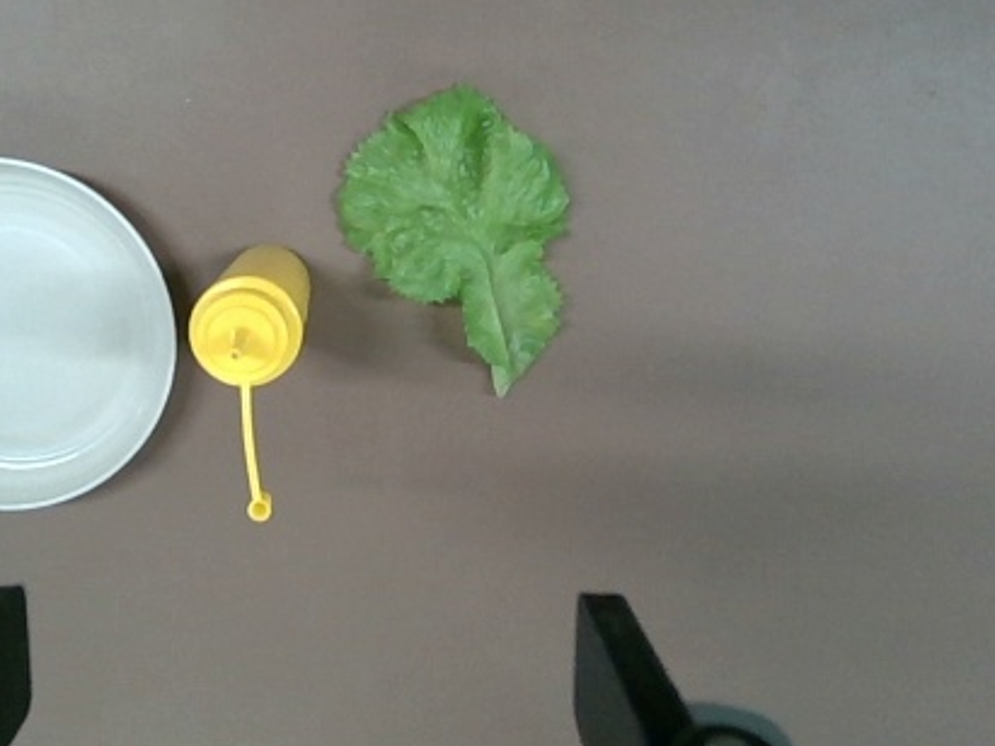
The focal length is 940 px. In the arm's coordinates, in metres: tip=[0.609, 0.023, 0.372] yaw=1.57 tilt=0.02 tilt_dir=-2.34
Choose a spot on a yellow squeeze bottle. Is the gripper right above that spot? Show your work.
Yellow squeeze bottle: pixel (250, 316)
Spot straight below the gripper: (354, 308)
Error right in the image ~ -0.039 m
Error up in the image ~ 0.019 m
Image right, in the arm's axes = (cos(yaw), sin(yaw)) = (cos(1.57), sin(1.57)) = (0.001, 1.000)
Image up, in the arm's axes = (-sin(yaw), cos(yaw)) = (-1.000, 0.001)
Move = error right * image right + error up * image up = -0.039 * (0.001, 1.000) + 0.019 * (-1.000, 0.001) = (-0.019, -0.039) m
Target = tip + move = (0.609, 0.023) + (-0.019, -0.039) = (0.590, -0.016) m
Distance to move = sqrt((-0.019)**2 + (-0.039)**2) = 0.043 m
Lined up (within 0.02 m)? 0.043 >= 0.02, so no
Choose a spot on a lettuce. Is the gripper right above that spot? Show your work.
Lettuce: pixel (453, 202)
Spot straight below the gripper: (354, 308)
Error right in the image ~ 0.055 m
Error up in the image ~ 0.061 m
Image right, in the arm's axes = (cos(yaw), sin(yaw)) = (cos(1.57), sin(1.57)) = (0.001, 1.000)
Image up, in the arm's axes = (-sin(yaw), cos(yaw)) = (-1.000, 0.001)
Move = error right * image right + error up * image up = 0.055 * (0.001, 1.000) + 0.061 * (-1.000, 0.001) = (-0.061, 0.055) m
Target = tip + move = (0.609, 0.023) + (-0.061, 0.055) = (0.548, 0.078) m
Distance to move = sqrt((-0.061)**2 + 0.055**2) = 0.082 m
Lined up (within 0.02 m)? 0.082 >= 0.02, so no
